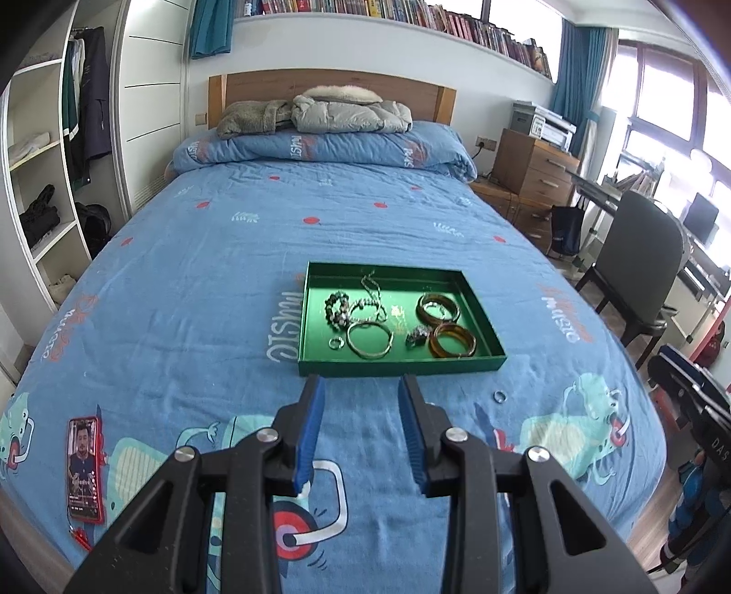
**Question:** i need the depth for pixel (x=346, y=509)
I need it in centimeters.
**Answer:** 24.4 centimeters

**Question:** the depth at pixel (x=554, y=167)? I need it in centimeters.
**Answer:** 138.8 centimeters

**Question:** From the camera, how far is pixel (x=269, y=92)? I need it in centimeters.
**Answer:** 126.4 centimeters

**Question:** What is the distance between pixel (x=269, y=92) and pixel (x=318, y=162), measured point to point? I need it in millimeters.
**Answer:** 731 millimeters

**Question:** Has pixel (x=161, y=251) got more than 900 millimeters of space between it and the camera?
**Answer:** no

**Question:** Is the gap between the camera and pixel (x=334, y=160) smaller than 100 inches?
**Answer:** yes

